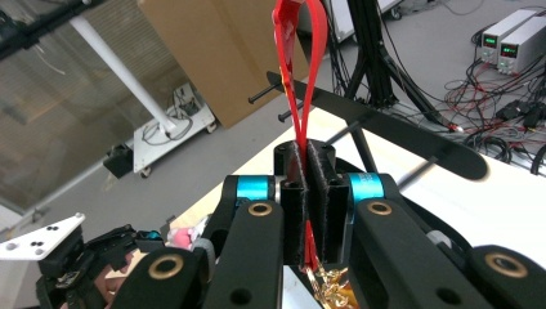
From the lens, the spot at pixel column 265, row 216 is about 0.07 meters away.
The depth at the spot at pixel column 171, row 106 is 2.30 meters.
In this image, the spot at pixel column 137, row 147 is behind the spot at pixel column 274, row 124 by roughly 0.40 meters.
Of the two, the spot at pixel column 385, row 165 and the spot at pixel column 247, row 49, the one nearest the camera is the spot at pixel column 385, row 165.
From the spot at pixel column 137, row 147 to the spot at pixel column 171, row 106 it is 0.43 meters.
From the look of it, the spot at pixel column 169, row 151 is 2.05 meters from the camera.
